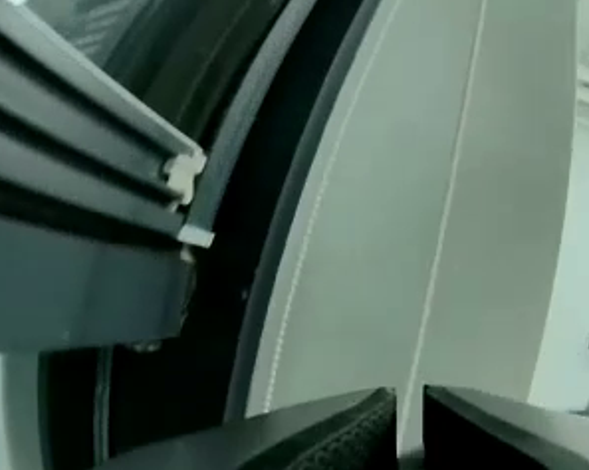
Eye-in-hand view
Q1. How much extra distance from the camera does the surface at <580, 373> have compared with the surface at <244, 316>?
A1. Roughly 34.6 inches

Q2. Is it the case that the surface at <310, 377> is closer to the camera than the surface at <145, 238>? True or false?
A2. False

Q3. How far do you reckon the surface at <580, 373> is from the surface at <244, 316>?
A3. Roughly 80.1 inches

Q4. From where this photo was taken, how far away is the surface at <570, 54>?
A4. Roughly 7.6 inches

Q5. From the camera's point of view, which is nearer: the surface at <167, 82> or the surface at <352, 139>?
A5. The surface at <167, 82>

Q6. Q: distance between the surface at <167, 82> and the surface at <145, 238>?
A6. Roughly 3.9 inches

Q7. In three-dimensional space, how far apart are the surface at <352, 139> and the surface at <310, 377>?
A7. Roughly 8.4 inches

